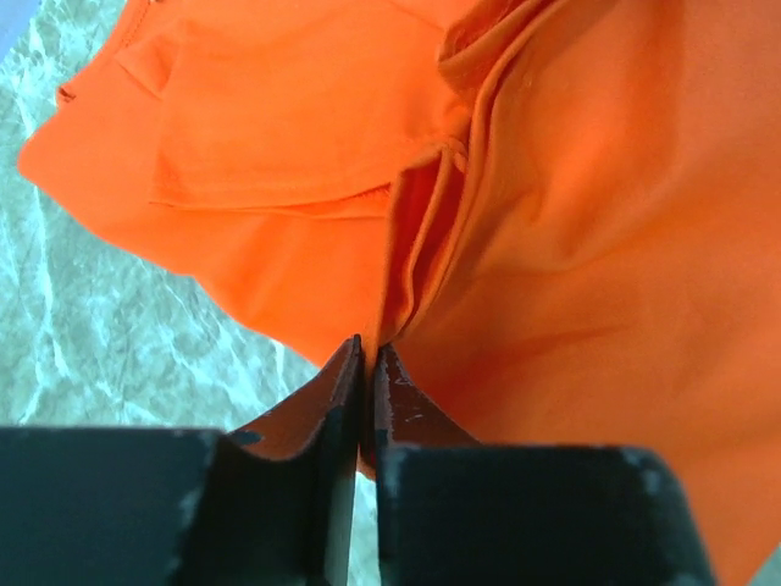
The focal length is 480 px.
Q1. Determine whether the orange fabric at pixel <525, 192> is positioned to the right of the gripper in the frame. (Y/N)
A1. Y

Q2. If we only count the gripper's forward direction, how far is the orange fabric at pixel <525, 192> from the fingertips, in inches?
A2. approx. 2.2 inches

